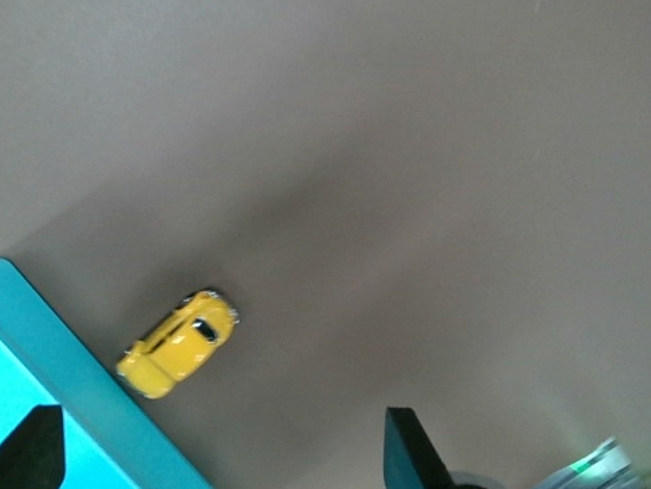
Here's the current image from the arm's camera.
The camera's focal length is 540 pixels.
The forward offset of the yellow beetle car @ (182, 342) from the gripper's fingertips along the tool axis is 10.3 in.
To center on the yellow beetle car @ (182, 342), the arm must translate left.
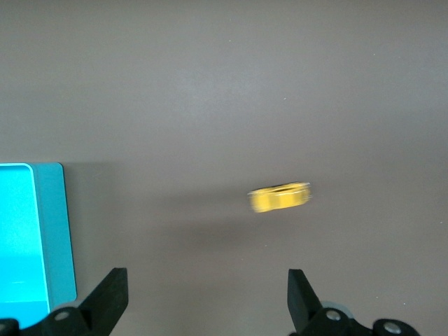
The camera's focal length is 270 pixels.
The forward offset of the yellow beetle car @ (292, 194) from the gripper's fingertips along the tool axis is 15.1 in.
To center on the yellow beetle car @ (292, 194), the arm must translate right.
